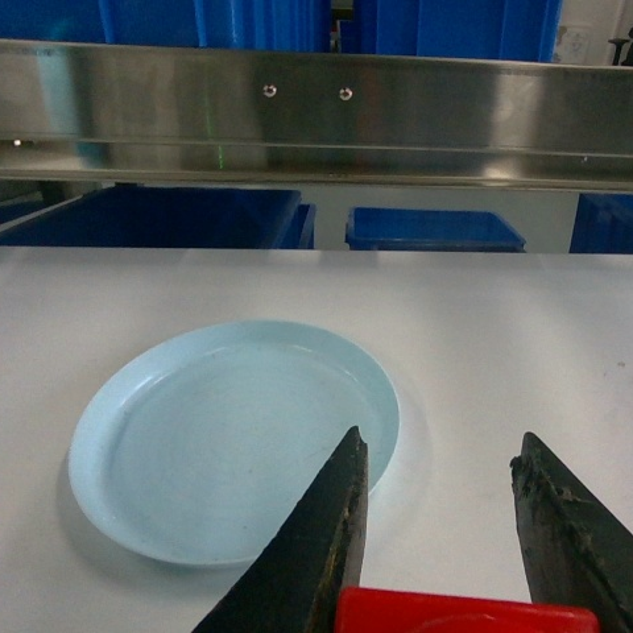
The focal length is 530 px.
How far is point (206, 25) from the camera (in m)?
0.362
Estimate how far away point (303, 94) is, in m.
0.408
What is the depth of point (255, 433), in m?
0.317
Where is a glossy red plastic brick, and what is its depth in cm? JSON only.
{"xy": [460, 611], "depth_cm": 6.2}
